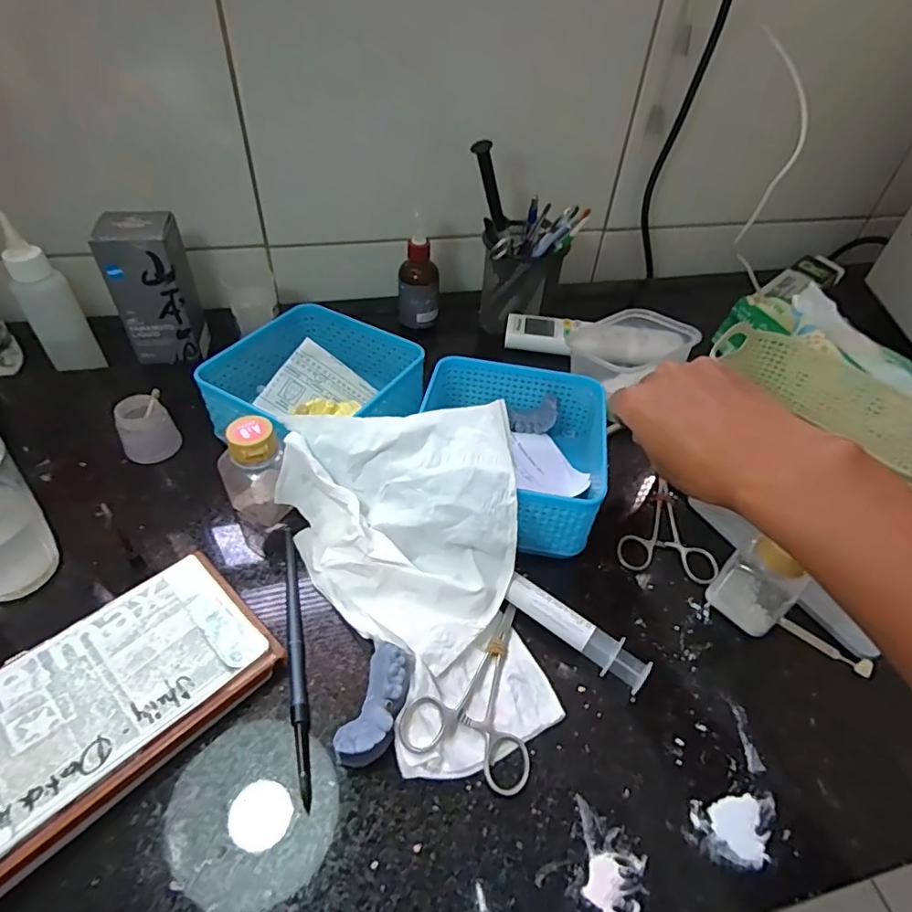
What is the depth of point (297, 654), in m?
0.317
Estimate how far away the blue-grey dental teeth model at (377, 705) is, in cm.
29.3
